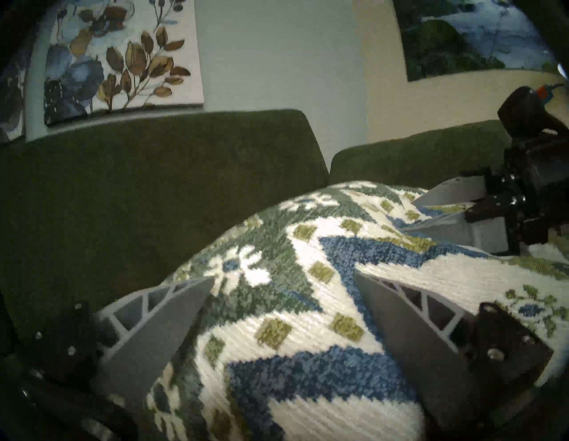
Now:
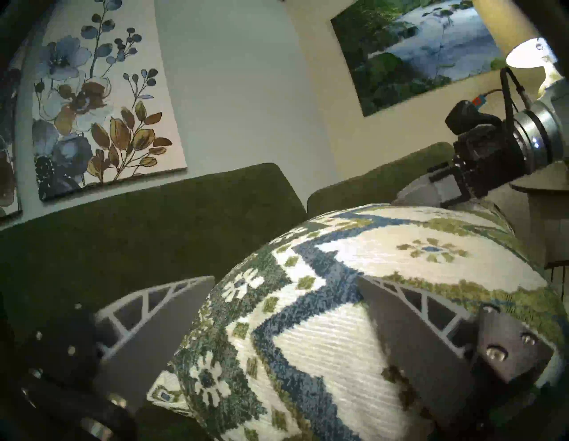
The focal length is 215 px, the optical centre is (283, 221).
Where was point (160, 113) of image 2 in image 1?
[182, 40]
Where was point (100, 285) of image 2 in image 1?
[89, 218]
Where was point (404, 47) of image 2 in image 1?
[461, 20]
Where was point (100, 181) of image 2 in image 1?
[108, 107]
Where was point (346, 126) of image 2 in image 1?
[386, 87]
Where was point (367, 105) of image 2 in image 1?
[414, 68]
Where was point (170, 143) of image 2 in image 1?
[188, 74]
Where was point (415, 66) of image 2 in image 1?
[470, 41]
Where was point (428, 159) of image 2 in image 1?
[482, 135]
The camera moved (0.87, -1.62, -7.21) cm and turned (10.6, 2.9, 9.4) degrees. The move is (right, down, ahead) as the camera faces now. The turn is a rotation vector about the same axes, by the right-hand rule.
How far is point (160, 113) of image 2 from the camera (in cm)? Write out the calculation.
Match in image 1: (182, 40)
Lens distortion: too large to triangulate
Depth by eye ≈ 90.0 cm
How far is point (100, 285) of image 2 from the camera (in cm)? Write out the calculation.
Match in image 1: (89, 218)
Lens distortion: too large to triangulate
Depth by eye ≈ 41.5 cm
